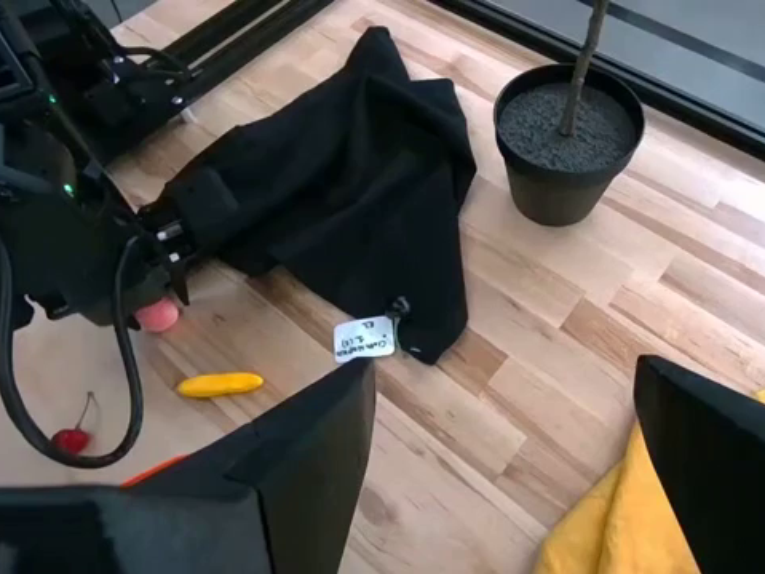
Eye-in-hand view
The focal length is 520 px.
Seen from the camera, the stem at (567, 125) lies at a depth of 16.5in.
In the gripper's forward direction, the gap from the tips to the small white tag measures 11.7in.
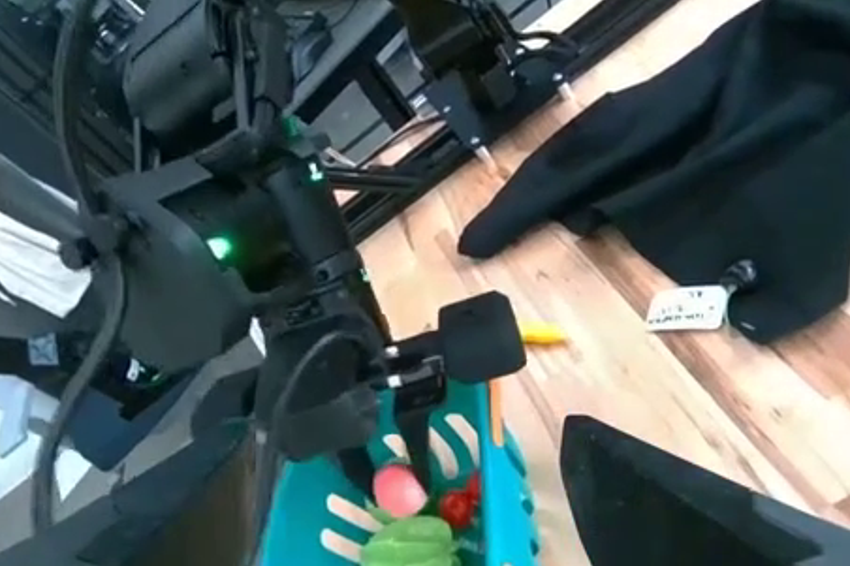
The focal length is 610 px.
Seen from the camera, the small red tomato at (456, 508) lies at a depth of 16.7in.
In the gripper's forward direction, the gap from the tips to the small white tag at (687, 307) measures 12.1in.
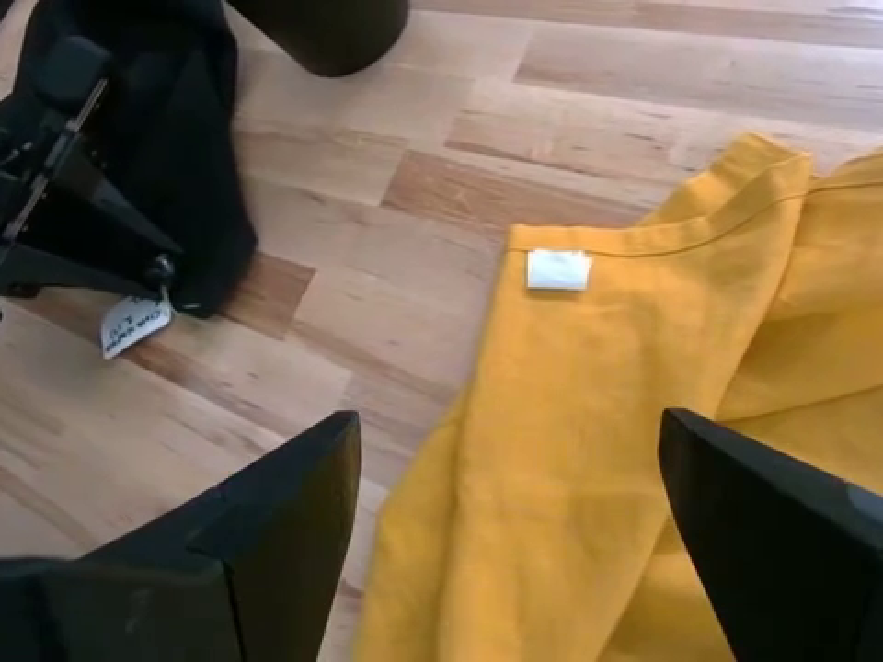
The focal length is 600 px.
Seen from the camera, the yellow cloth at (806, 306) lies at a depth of 8.6in.
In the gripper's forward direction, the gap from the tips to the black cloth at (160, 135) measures 12.3in.
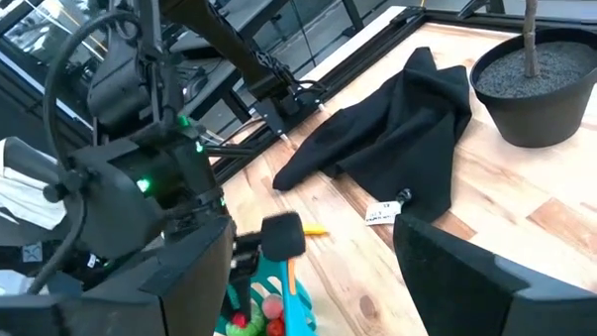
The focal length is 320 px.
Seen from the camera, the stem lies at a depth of 14.0in.
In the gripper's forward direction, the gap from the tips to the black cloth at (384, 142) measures 15.1in.
